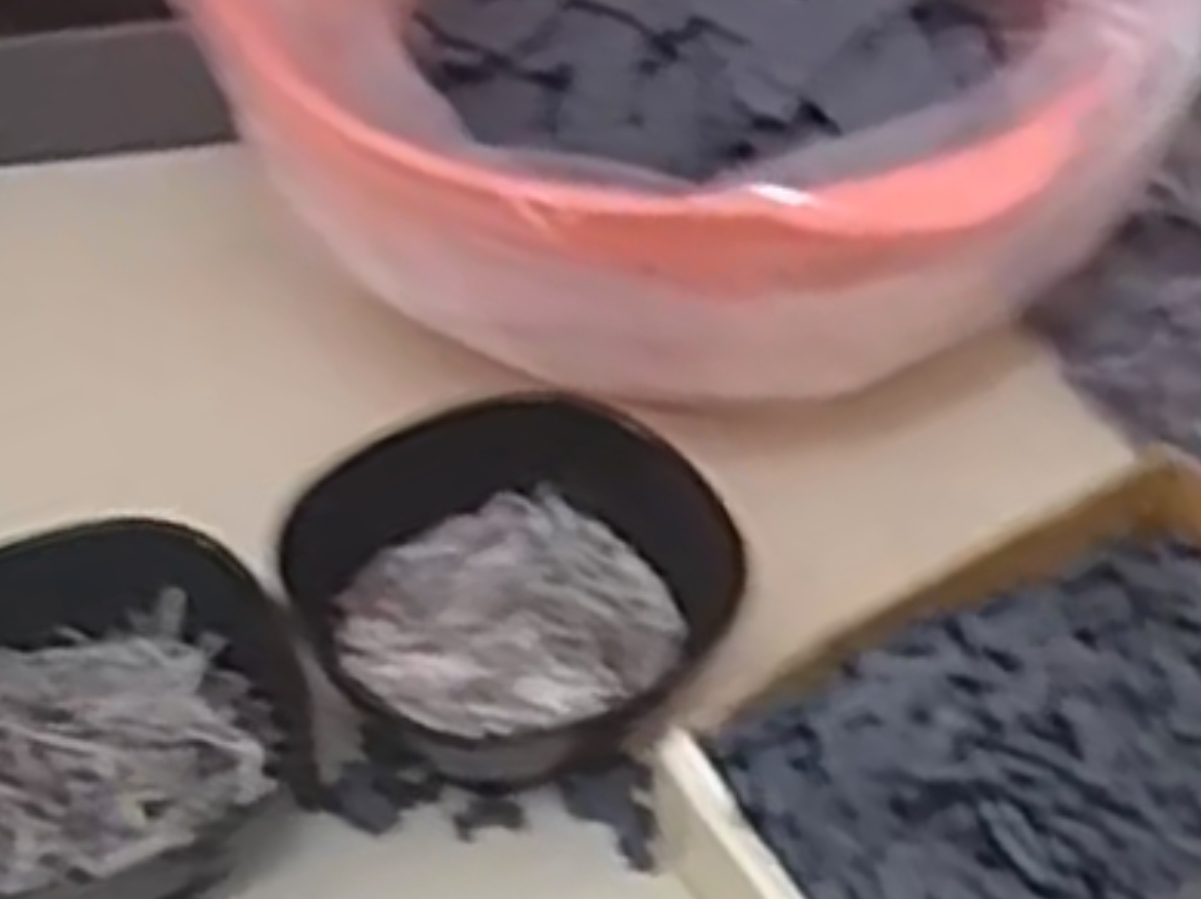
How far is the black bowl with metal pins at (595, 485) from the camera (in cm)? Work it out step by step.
Edges: (365, 715), (659, 435)
Physical span ≈ 10.2 cm
Span in pixels = √((659 − 365)² + (715 − 435)²) = 406 px
Focal length ≈ 2250 px
Distance = focal length × physical span ÷ span in pixels = 2250 × 10.2 ÷ 406 = 56.5 cm
